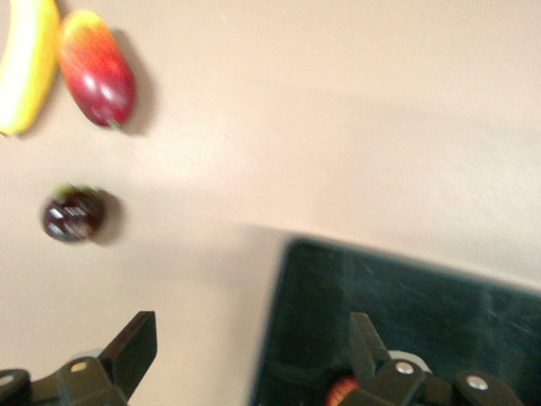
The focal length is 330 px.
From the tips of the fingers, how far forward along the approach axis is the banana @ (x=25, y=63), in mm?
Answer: 215
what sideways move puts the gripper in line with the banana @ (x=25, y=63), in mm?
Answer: 265 left
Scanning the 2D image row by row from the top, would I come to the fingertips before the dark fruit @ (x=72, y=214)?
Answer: no
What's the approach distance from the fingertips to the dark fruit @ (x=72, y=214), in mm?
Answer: 172
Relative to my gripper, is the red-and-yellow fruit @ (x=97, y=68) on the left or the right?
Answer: left
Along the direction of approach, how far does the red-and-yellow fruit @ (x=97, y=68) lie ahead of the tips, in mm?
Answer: 170
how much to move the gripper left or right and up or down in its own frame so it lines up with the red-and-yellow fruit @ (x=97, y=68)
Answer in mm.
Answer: 162 left; 183 up
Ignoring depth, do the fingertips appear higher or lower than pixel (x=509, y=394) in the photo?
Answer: higher
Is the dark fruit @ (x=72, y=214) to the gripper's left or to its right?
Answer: left
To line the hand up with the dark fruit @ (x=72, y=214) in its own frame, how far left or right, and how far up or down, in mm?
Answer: 196 left; 39 up
